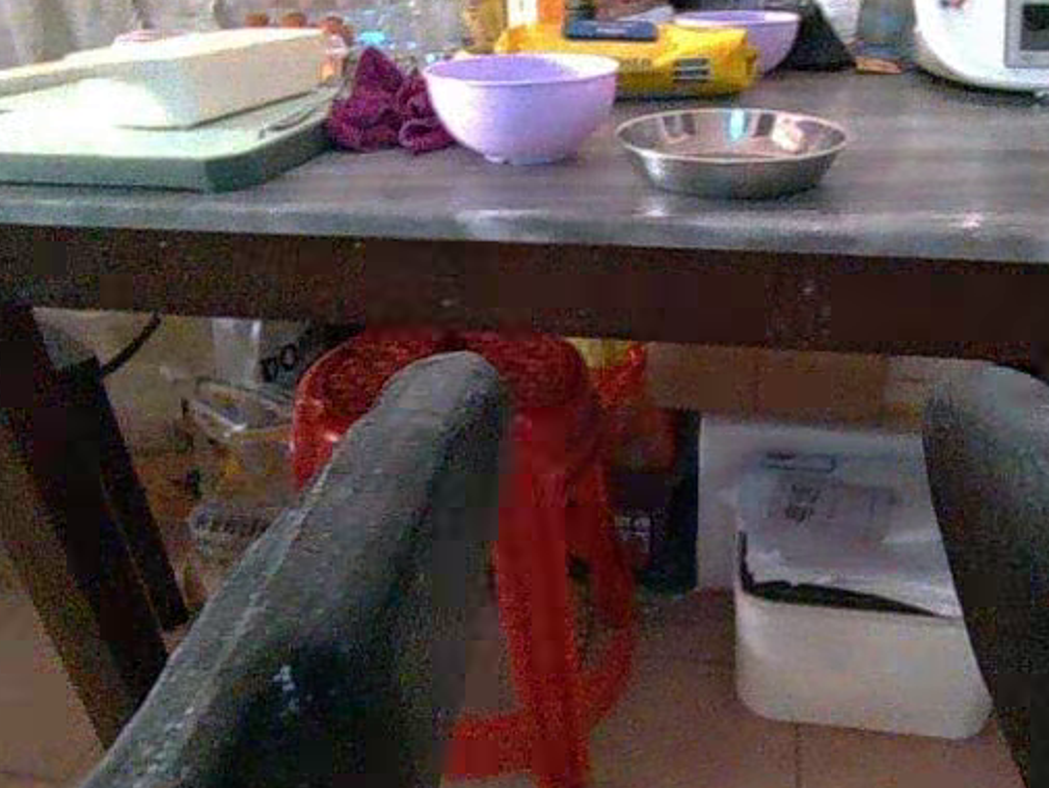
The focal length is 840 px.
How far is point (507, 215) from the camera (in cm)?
51.0
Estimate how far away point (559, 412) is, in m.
0.81
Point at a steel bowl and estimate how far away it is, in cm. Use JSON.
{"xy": [725, 140], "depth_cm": 60.1}
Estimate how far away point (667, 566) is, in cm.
122.5
